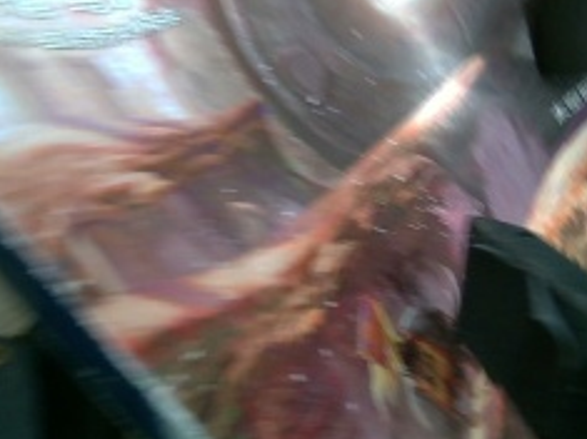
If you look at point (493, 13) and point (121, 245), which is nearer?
point (121, 245)

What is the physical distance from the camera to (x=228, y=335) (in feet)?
0.273

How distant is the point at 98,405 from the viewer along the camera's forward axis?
70 millimetres

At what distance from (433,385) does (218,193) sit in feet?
0.165

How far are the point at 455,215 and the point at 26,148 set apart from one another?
77 millimetres

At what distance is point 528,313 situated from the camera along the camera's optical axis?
0.237ft

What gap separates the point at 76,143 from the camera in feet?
0.258

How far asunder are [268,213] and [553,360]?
0.154ft

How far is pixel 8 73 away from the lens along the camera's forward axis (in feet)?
0.252

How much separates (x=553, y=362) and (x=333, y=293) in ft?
0.119

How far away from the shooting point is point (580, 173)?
0.129 meters

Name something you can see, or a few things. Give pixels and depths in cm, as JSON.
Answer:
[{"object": "magazine", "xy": [236, 115], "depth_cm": 9.3}]

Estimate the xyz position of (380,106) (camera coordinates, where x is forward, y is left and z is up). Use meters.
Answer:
(0.105, -0.017, 0.022)

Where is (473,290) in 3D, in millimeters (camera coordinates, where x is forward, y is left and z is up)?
(87, -28, -11)

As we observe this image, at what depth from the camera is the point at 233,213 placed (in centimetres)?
8.8

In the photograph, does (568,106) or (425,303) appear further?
(568,106)

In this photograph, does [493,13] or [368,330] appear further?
[493,13]

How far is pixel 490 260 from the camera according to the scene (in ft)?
0.268
